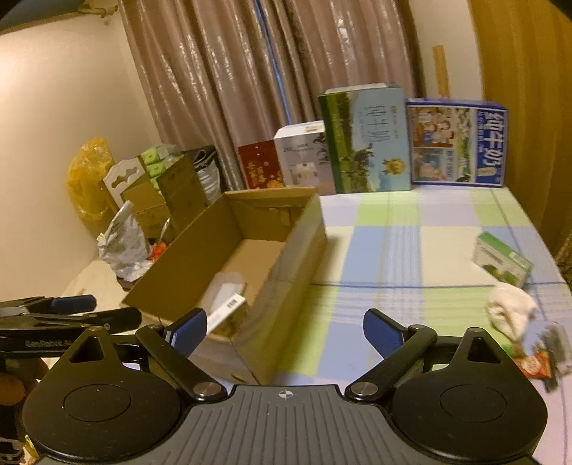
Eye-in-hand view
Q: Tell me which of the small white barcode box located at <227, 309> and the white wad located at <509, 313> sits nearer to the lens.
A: The white wad.
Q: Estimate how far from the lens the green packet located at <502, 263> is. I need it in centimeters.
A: Approximately 33.2 cm.
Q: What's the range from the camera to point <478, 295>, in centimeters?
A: Approximately 34.9 cm.
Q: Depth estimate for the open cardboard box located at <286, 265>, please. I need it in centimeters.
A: Approximately 35.9 cm.
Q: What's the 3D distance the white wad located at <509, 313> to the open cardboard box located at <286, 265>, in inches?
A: Approximately 13.0 in.
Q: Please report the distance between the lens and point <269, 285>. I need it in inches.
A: Approximately 12.4 in.
